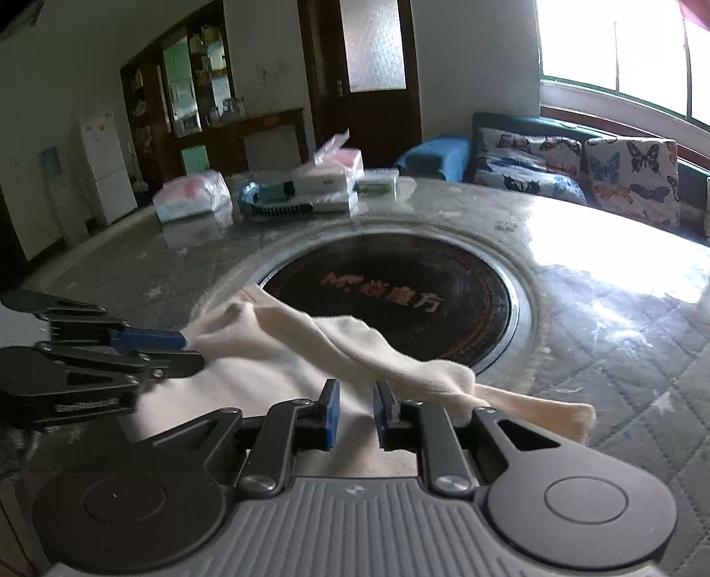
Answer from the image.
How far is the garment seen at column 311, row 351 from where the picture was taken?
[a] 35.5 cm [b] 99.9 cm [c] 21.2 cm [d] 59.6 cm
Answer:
[c] 21.2 cm
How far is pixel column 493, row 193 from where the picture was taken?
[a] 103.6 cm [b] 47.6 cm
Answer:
[b] 47.6 cm
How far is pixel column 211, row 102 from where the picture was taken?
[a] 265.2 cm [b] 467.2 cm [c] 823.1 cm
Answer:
[a] 265.2 cm
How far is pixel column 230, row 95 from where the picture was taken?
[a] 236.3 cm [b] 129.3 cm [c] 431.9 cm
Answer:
[a] 236.3 cm
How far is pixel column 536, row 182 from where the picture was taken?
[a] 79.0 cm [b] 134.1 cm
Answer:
[b] 134.1 cm
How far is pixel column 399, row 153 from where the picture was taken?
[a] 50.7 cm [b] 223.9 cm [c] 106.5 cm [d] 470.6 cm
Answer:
[b] 223.9 cm
